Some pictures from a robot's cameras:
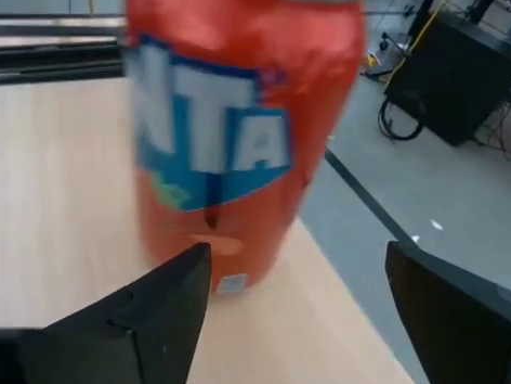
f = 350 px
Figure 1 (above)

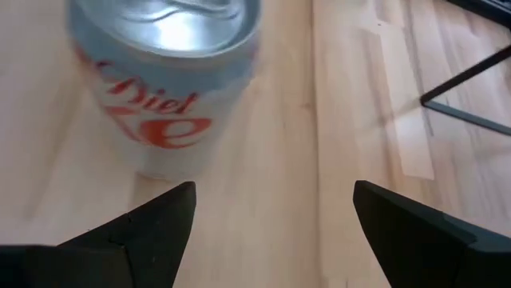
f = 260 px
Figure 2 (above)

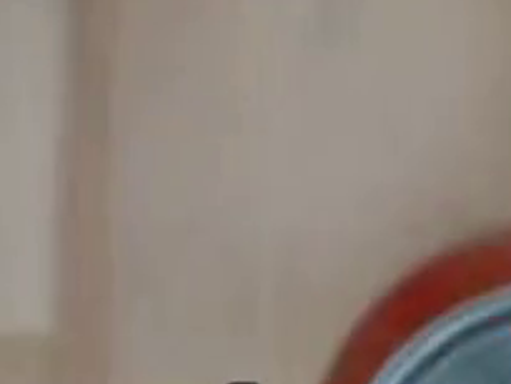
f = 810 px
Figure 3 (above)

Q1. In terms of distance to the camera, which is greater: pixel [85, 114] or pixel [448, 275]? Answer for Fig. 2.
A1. pixel [85, 114]

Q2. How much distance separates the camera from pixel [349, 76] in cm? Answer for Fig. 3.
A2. approx. 20.6 cm

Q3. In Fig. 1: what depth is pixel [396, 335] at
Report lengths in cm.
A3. approx. 115.8 cm

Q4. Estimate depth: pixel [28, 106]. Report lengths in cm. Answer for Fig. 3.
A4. approx. 22.3 cm

